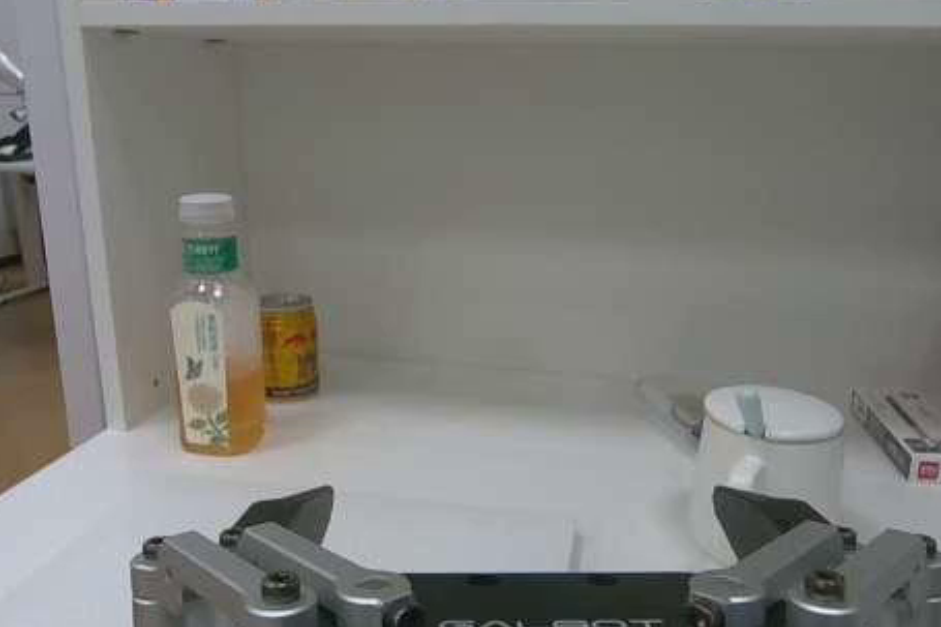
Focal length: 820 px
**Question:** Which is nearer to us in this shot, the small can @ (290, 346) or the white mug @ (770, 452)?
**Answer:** The white mug.

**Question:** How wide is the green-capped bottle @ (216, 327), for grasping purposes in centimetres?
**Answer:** 6.8 cm.

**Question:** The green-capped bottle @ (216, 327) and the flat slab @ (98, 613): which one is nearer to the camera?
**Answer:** The flat slab.

